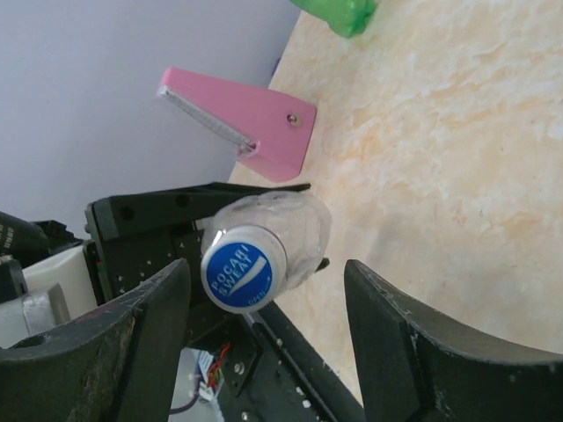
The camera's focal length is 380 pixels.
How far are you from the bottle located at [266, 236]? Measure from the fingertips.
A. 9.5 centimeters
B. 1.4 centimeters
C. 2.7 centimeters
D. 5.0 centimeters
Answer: B. 1.4 centimeters
